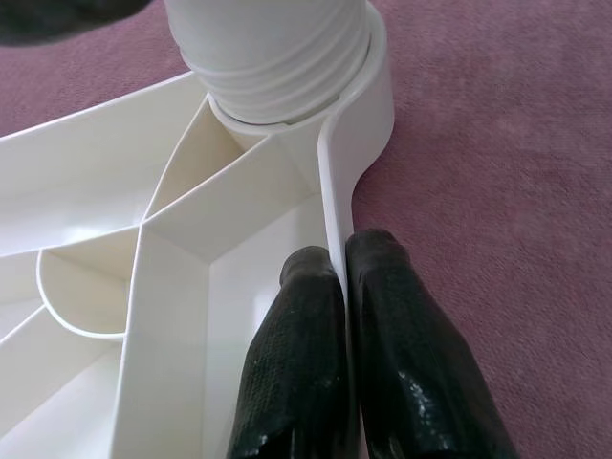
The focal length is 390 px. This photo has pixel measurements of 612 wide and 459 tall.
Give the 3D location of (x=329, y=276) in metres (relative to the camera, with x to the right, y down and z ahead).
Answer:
(0.004, 0.009, 0.074)

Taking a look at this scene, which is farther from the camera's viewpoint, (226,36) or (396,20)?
(396,20)

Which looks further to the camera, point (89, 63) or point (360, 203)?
point (89, 63)

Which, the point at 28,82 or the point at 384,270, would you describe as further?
the point at 28,82

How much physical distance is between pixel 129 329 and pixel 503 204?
4.94 inches

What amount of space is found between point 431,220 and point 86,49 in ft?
0.928

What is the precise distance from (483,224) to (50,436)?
0.193 metres

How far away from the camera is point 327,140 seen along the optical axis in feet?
0.367

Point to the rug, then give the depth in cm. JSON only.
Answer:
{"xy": [496, 115], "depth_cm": 13.9}

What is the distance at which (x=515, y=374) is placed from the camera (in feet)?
0.342

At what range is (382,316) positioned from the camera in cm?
6.2

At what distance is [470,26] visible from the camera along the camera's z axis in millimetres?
158

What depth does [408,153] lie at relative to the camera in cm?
14.4

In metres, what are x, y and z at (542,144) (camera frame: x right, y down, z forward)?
(0.077, -0.028, 0.129)

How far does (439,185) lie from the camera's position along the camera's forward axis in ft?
0.445

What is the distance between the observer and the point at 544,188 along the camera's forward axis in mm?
123

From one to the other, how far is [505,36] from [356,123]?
0.079 m

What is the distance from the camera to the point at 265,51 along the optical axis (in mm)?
94
